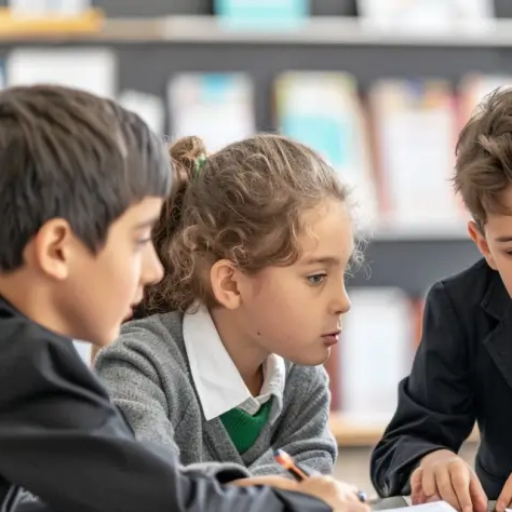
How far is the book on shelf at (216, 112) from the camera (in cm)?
390.1
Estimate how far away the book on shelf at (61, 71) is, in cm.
387.1
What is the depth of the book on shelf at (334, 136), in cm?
393.5
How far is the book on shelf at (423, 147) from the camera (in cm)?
398.0
